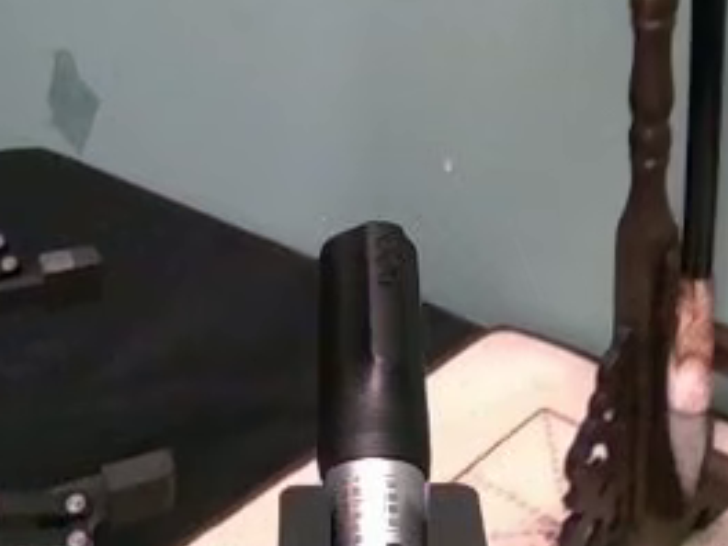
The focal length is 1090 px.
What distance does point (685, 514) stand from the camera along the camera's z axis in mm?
347

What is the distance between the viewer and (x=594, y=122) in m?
0.44

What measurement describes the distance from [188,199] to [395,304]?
0.52m

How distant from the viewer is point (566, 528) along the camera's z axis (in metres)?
0.34

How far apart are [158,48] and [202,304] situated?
6.63 inches

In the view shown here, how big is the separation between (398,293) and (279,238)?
455mm

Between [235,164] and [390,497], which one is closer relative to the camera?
[390,497]

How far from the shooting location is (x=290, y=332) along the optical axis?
1.761 ft

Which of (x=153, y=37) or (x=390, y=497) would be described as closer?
(x=390, y=497)

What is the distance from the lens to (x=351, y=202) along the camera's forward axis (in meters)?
0.57

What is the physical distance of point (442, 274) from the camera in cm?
54.8

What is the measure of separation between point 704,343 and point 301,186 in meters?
0.33

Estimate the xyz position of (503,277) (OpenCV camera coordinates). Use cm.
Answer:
(6.6, 0.1, 52.0)

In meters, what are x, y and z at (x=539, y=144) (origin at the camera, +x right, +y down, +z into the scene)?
(0.075, -0.056, 0.469)

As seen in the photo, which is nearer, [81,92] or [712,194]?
[712,194]

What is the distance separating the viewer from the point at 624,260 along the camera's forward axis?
0.32 metres

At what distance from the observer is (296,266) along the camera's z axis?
1.953ft

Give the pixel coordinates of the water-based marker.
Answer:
(368,343)
